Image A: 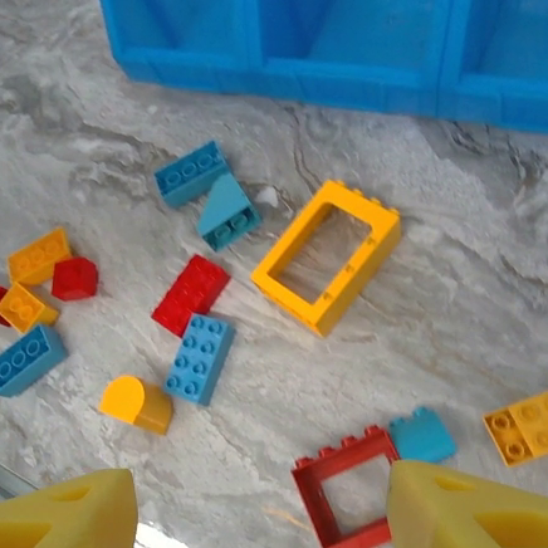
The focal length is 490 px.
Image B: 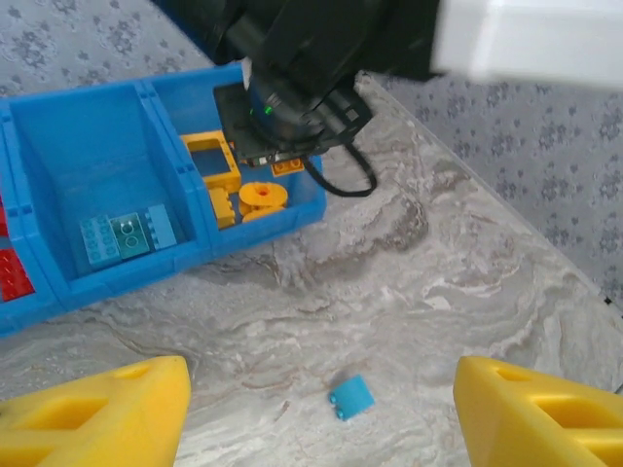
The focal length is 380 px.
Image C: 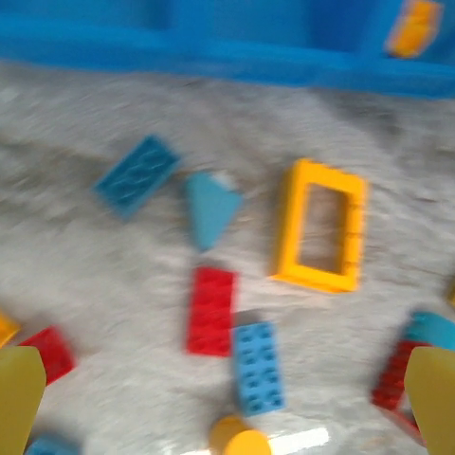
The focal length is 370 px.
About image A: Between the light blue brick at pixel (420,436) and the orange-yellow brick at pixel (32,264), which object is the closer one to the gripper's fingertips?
light blue brick
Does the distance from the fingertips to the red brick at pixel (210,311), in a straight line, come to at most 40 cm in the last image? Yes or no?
Yes
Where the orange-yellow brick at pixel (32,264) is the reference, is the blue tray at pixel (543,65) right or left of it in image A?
right
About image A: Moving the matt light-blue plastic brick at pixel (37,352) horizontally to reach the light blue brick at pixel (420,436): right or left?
right
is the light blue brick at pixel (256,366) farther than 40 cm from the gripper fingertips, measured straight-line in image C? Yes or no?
No
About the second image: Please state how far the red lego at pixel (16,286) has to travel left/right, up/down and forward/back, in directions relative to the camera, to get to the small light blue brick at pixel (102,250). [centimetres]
6.8 to the right, 3.5 up, 3.9 forward
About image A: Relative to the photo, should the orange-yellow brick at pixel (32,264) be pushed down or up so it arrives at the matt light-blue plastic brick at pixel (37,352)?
down
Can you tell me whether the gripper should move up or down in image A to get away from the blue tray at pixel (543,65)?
down
